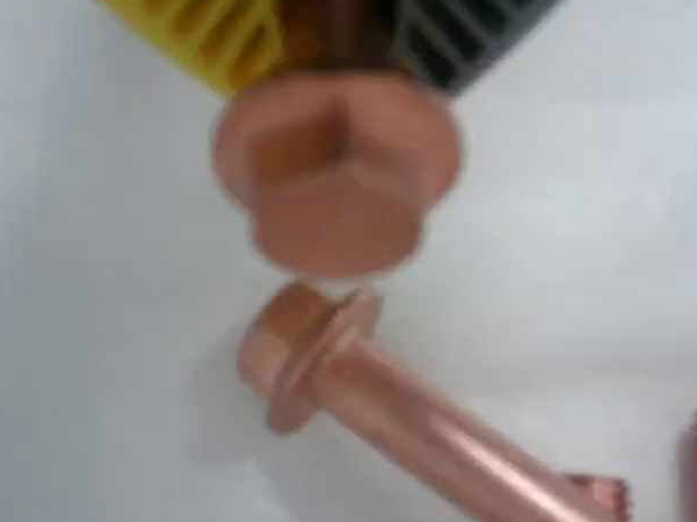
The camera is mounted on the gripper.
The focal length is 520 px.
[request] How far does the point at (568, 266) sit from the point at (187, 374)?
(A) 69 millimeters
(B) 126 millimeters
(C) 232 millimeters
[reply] B
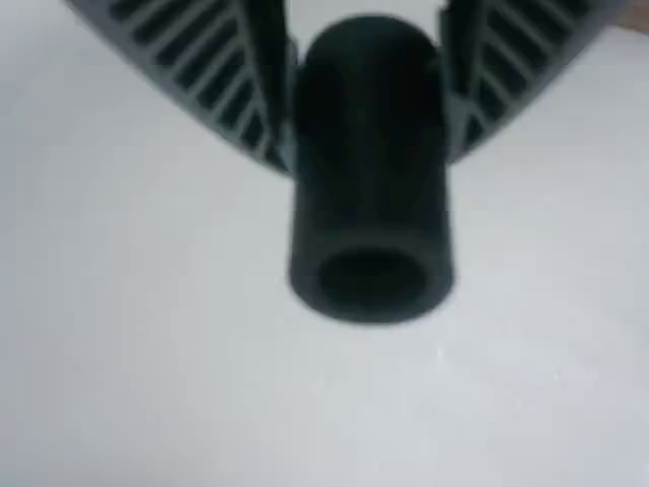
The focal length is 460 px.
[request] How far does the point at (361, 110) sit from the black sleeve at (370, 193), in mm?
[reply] 17 millimeters
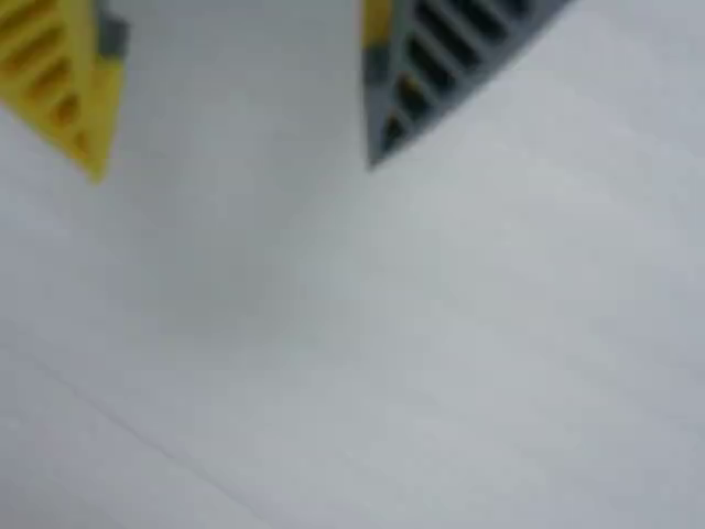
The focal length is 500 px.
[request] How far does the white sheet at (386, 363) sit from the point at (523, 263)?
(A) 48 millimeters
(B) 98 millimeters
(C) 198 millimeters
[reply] B
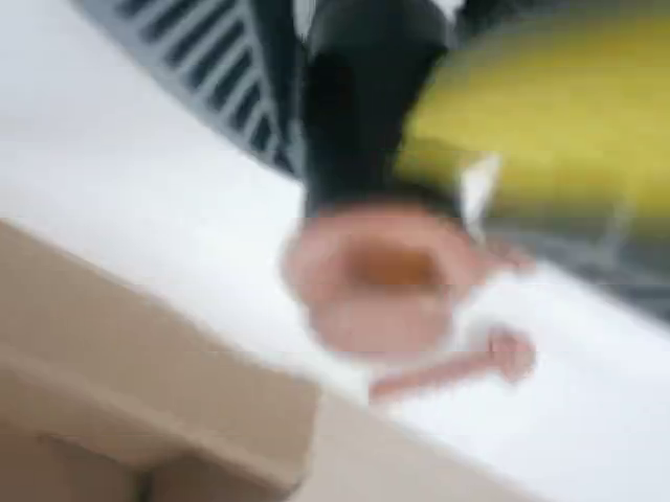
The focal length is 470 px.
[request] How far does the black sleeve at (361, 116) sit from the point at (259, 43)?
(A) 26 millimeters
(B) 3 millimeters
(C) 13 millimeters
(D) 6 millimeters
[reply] A
